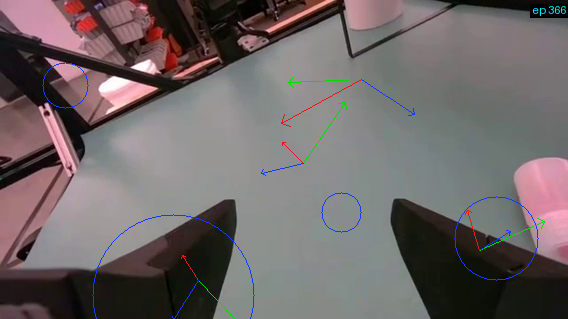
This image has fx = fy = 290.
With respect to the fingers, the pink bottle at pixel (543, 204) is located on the right.
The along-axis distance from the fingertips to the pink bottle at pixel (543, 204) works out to 56mm.
